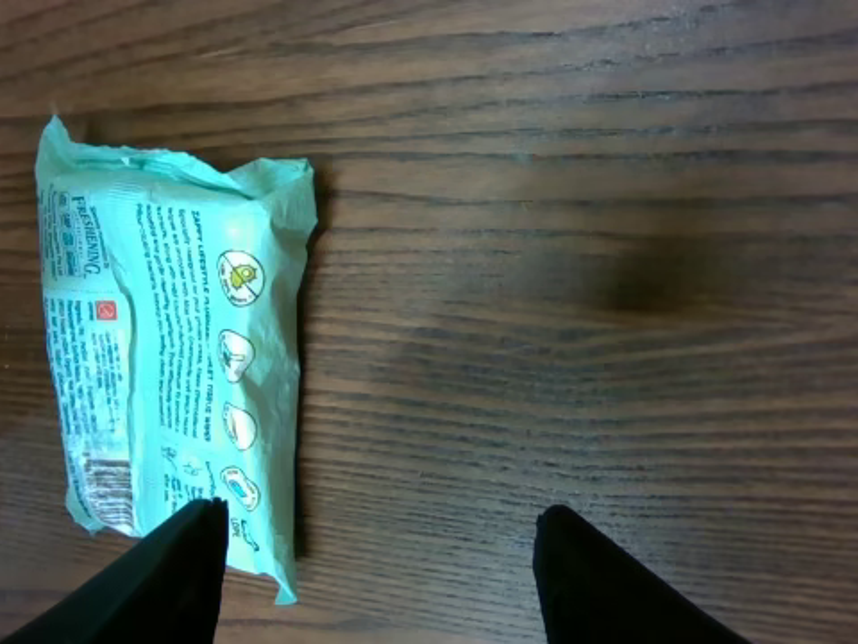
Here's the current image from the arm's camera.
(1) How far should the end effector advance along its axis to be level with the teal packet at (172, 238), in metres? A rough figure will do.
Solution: About 0.06 m
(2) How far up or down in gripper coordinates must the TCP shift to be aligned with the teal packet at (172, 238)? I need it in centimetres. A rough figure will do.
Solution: Up: 3 cm
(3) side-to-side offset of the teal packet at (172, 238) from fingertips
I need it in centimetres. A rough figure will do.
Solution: Left: 5 cm
